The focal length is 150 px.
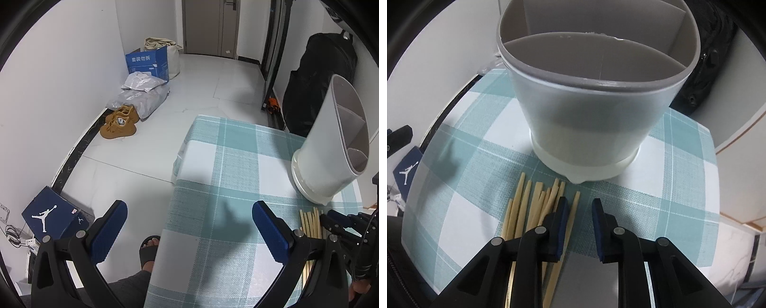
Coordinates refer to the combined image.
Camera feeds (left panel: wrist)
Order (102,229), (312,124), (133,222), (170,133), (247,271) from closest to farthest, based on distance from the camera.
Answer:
(102,229)
(247,271)
(312,124)
(133,222)
(170,133)

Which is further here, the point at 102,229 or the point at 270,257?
the point at 270,257

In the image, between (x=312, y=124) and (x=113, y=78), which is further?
(x=113, y=78)

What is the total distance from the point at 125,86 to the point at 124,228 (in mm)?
996

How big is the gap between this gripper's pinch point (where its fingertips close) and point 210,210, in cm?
5.8

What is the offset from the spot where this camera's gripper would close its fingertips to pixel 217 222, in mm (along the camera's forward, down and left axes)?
(35, 39, -35)

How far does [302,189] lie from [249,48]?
94.61 inches

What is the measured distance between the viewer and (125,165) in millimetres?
721

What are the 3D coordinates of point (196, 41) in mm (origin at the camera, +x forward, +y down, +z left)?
(1747, -1909, -118)

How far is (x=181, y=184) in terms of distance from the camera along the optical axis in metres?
0.196

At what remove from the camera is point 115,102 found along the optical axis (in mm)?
884

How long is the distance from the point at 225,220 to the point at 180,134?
716 millimetres

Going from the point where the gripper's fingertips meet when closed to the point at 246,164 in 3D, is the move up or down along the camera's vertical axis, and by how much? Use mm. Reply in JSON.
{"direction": "up", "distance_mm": 31}

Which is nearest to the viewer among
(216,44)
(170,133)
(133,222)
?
(133,222)

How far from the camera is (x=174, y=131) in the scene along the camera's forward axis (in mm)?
852

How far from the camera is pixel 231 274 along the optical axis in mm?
127

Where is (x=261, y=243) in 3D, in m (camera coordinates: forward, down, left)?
(0.146, 0.103, -0.091)

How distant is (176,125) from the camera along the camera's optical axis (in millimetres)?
881

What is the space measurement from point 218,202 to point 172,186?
49.0 centimetres

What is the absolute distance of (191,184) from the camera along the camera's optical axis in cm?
19.6

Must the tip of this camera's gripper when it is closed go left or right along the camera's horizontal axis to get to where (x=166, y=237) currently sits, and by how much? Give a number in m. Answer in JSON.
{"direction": "left", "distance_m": 0.026}

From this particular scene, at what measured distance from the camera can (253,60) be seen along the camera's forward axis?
172.2 centimetres

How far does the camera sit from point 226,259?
0.454ft

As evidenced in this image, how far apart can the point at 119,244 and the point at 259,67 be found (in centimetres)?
247.5

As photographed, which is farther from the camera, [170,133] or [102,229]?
[170,133]

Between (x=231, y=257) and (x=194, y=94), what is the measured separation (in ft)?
3.858

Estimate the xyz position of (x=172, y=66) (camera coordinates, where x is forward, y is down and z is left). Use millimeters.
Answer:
(1190, -925, 157)
